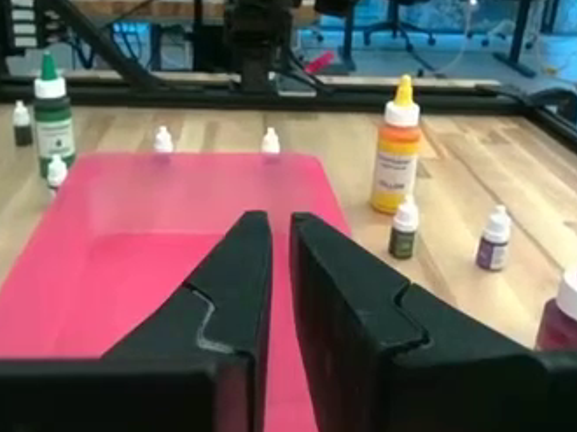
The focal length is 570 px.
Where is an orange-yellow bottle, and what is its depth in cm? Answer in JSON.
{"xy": [401, 133], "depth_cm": 47.1}
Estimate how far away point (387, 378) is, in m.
0.063
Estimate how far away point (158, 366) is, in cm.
3.6
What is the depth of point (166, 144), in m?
0.550
